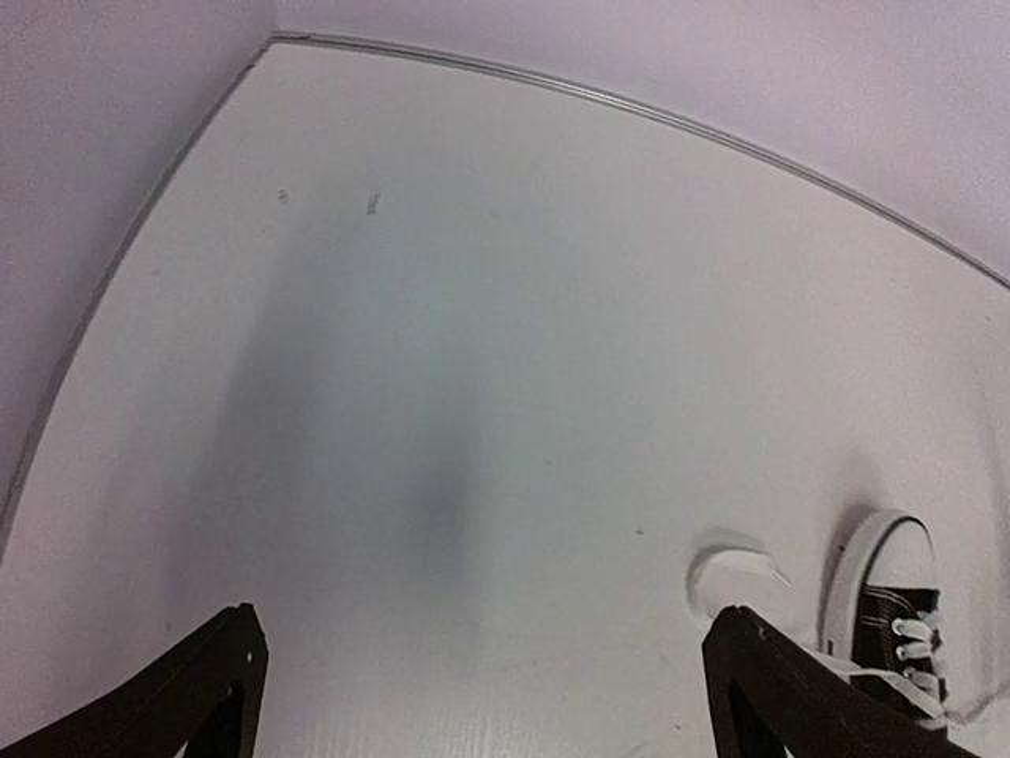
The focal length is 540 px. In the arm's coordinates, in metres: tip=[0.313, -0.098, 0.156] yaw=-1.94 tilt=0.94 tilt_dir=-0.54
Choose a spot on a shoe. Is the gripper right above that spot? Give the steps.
Shoe: pixel (881, 611)
Spot straight below the gripper: (417, 631)
Error right in the image ≈ 0.262 m
Error up in the image ≈ -0.015 m (as if seen from straight overhead; perspective puts the point's pixel above the landing spot)
Image right, in the arm's axes = (cos(yaw), sin(yaw)) = (cos(-1.94), sin(-1.94)) = (-0.361, -0.933)
Image up, in the arm's axes = (-sin(yaw), cos(yaw)) = (0.933, -0.361)
Move = error right × image right + error up × image up = 0.262 × (-0.361, -0.933) + (-0.015) × (0.933, -0.361) = (-0.109, -0.239) m
New position = tip + move = (0.313, -0.098) + (-0.109, -0.239) = (0.204, -0.337) m
Distance to move = √((-0.109)² + (-0.239)²) = 0.263 m
Lined up (within 0.02 m)? 0.263 ≥ 0.02, so no
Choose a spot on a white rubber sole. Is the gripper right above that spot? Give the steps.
White rubber sole: pixel (864, 545)
Spot straight below the gripper: (417, 631)
Error right in the image ≈ 0.265 m
Error up in the image ≈ 0.027 m
Image right, in the arm's axes = (cos(yaw), sin(yaw)) = (cos(-1.94), sin(-1.94)) = (-0.361, -0.933)
Image up, in the arm's axes = (-sin(yaw), cos(yaw)) = (0.933, -0.361)
Move = error right × image right + error up × image up = 0.265 × (-0.361, -0.933) + 0.027 × (0.933, -0.361) = (-0.070, -0.257) m
New position = tip + move = (0.313, -0.098) + (-0.070, -0.257) = (0.243, -0.355) m
Distance to move = √((-0.070)² + (-0.257)²) = 0.266 m
Lined up (within 0.02 m)? 0.266 ≥ 0.02, so no
